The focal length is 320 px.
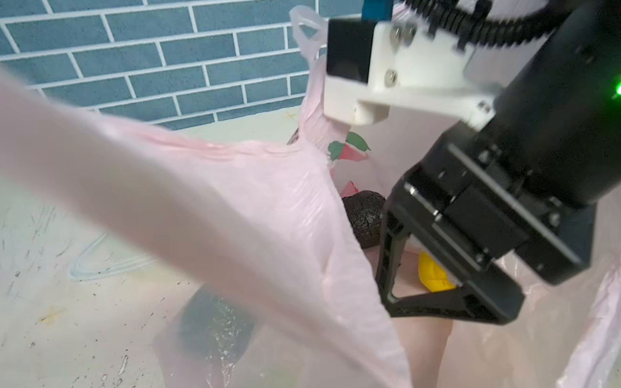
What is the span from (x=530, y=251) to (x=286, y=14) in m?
0.617

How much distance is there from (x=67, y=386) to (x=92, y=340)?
0.132 feet

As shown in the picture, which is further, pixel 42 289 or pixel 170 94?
pixel 170 94

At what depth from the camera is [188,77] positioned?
610mm

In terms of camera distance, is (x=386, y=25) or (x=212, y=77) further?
(x=212, y=77)

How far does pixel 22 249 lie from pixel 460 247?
1.626 feet

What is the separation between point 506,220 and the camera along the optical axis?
0.316ft

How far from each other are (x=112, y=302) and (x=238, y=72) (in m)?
0.443

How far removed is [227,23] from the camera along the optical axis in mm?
588

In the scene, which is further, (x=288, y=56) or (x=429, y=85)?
(x=288, y=56)

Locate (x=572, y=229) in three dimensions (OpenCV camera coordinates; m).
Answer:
(0.081, 0.011, 0.094)

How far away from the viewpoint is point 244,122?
631 millimetres

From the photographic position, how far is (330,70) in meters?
0.151

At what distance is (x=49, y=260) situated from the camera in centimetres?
38.3

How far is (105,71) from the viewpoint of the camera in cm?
56.1

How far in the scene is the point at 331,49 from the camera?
0.148 meters

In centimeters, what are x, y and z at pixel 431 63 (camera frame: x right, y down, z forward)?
(5.1, -5.0, 13.7)

